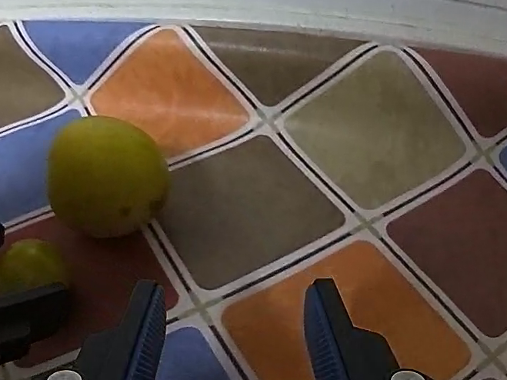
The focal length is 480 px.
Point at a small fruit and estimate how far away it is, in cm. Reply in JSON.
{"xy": [29, 262], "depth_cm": 15.6}
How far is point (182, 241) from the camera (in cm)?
19.0
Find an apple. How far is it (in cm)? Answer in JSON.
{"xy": [106, 174], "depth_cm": 16.6}
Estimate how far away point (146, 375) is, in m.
0.092
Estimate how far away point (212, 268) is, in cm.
18.1
